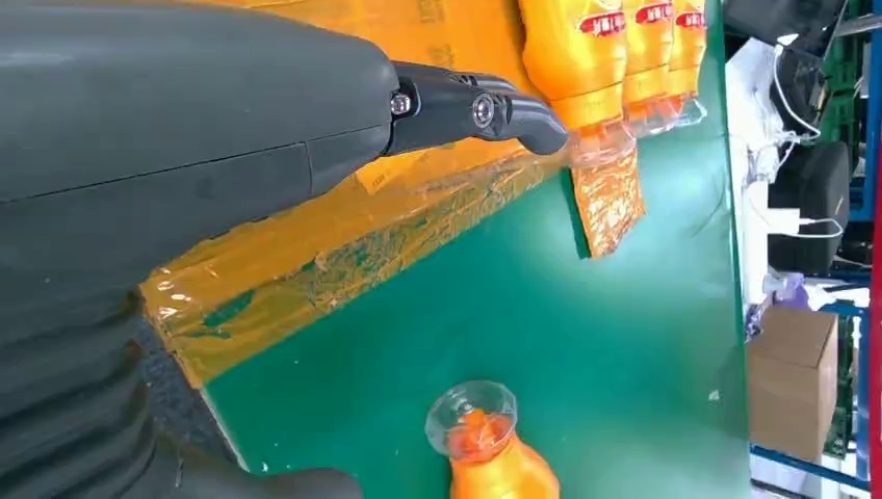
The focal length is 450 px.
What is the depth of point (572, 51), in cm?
32.3
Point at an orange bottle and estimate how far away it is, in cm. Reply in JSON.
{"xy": [577, 46], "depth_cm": 32.2}
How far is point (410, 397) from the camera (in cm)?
30.5
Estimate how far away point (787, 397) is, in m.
0.808
